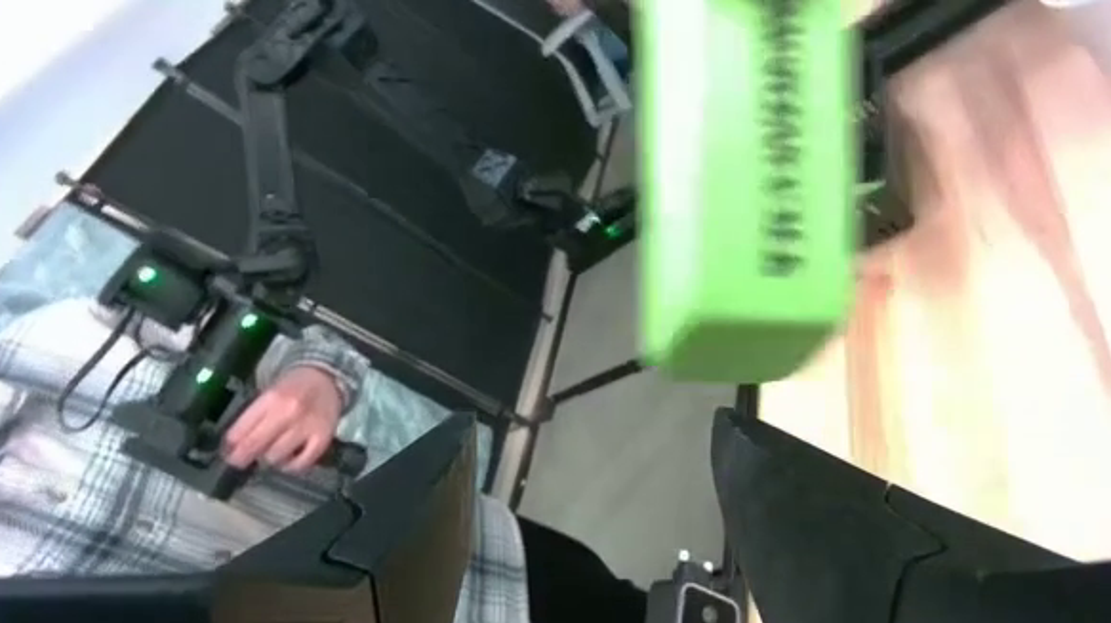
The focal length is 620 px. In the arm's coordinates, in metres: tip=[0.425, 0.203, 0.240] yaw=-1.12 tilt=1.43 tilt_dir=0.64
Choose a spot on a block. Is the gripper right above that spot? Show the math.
Block: at (742, 191)
Where the gripper would land: below the picture
Gap right in the picture ≈ 0.048 m
Gap up in the picture ≈ -0.018 m (measured in the arm's xy plane; from this camera angle, the point appears above the landing spot)
Picture right, in the arm's axes = (cos(yaw), sin(yaw)) = (cos(-1.12), sin(-1.12)) = (0.436, -0.900)
Picture up, in the arm's axes = (-sin(yaw), cos(yaw)) = (0.900, 0.436)
Move = gap right × picture right + gap up × picture up = 0.048 × (0.436, -0.900) + (-0.018) × (0.900, 0.436) = (0.005, -0.051) m
Goal = tip + move = (0.425, 0.203) + (0.005, -0.051) = (0.430, 0.152) m
Distance to move = √(0.005² + (-0.051)²) = 0.051 m
Lined up (within 0.02 m)? 0.051 ≥ 0.02, so no
